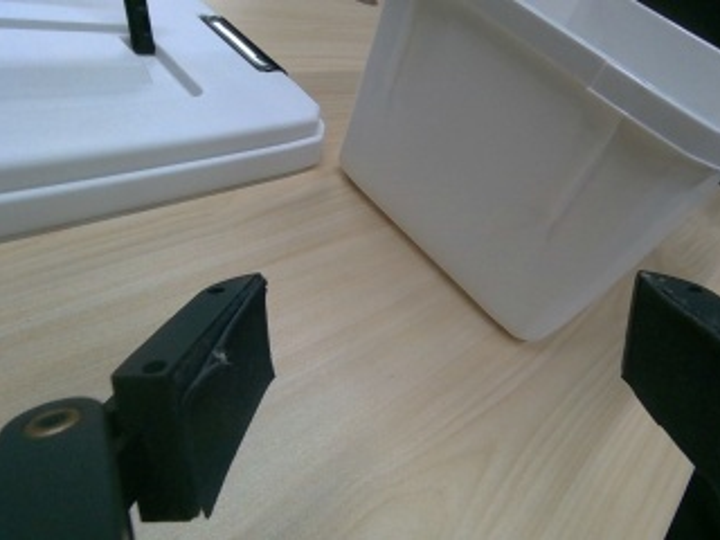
What is the direct line distance between the open white tub at (554, 169) and point (259, 86)? Reply in plain English. Estimated: 18.3 centimeters.
depth from camera for the black handle at (142, 28)
Reply in plain English. That's 28.7 centimeters.
Where along the depth axis is the open white tub at (554, 169), counting from the camera? Reply in plain English. Approximately 20.3 centimeters.
Tell me the distance from the camera to point (61, 212). Reply in plain English. 22.0 centimeters.
Is it the case that point (480, 100) lies farther from the camera than point (428, 277)? (yes/no) no
Give me the depth of point (644, 253). Reply in plain English. The depth is 21.2 centimeters.
